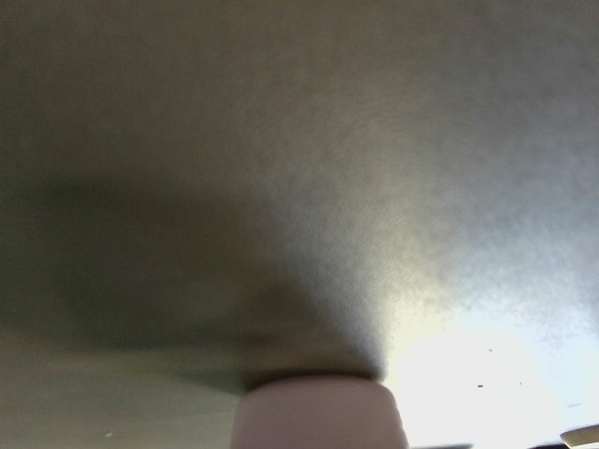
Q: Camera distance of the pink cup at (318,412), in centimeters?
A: 13.1 cm
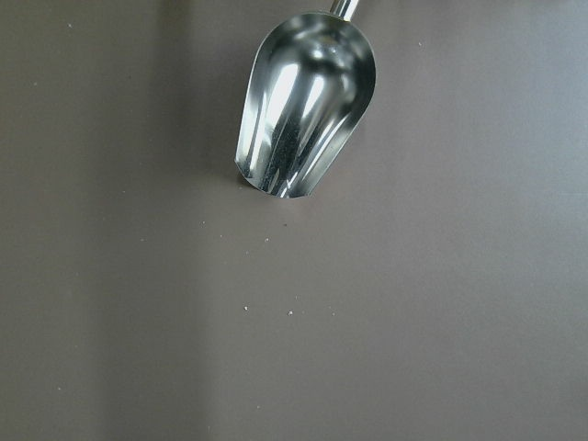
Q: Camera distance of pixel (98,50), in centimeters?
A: 35.9 cm
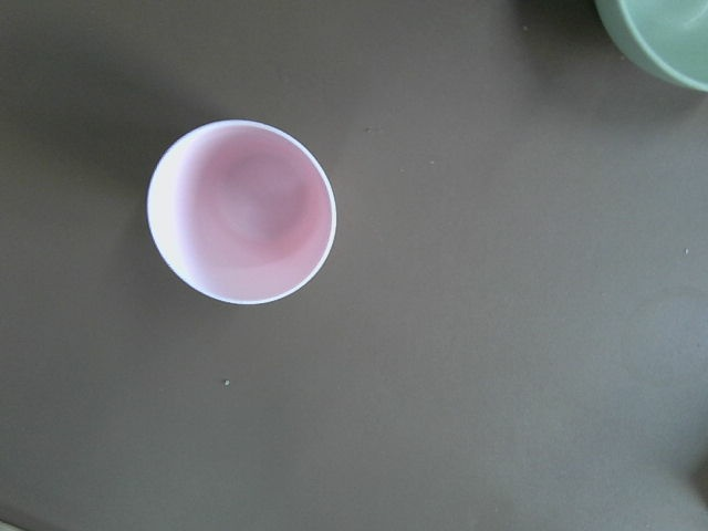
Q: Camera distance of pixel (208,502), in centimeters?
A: 33.3 cm
